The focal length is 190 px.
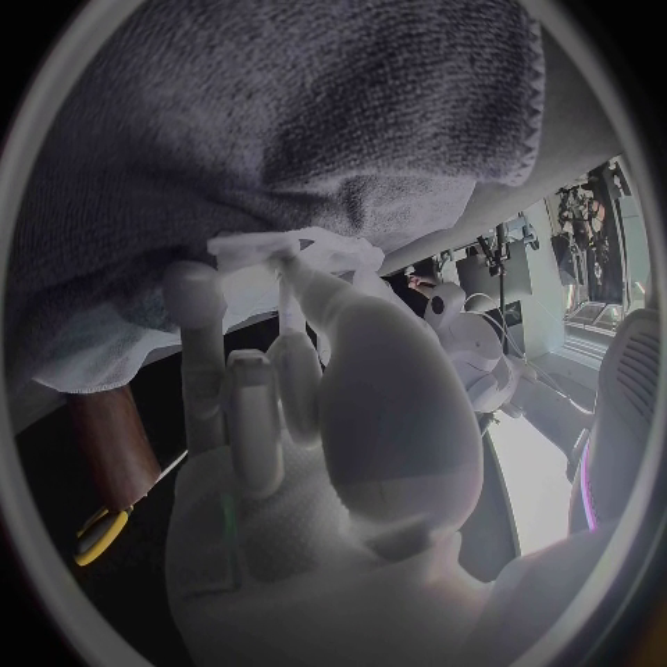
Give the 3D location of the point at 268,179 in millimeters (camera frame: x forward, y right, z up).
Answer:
(44, -16, 34)

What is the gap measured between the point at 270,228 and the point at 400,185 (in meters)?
0.058

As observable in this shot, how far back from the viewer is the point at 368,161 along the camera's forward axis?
35 millimetres

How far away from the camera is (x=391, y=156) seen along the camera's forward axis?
1.30 inches

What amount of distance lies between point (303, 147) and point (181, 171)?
0.091 feet

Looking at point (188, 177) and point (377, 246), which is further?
point (377, 246)

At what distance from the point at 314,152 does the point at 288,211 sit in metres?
0.022

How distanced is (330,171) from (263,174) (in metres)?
0.019

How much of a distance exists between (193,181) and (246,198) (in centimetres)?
1.7

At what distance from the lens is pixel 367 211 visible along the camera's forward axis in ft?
0.246

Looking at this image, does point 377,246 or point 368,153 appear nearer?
point 368,153

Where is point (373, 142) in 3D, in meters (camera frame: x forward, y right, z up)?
(0.031, 0.010, 0.032)

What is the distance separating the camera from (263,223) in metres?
0.054

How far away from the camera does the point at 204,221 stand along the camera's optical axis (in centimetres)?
3.6

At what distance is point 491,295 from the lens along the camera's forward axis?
91.2 cm

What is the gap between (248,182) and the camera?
4.3 centimetres

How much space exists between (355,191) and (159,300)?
101 millimetres

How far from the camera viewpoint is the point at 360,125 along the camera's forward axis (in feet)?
0.095

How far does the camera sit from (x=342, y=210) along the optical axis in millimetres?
71

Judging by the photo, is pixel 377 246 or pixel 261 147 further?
pixel 377 246

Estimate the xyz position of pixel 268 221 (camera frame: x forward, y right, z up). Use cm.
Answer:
(5.4, -1.9, 2.9)
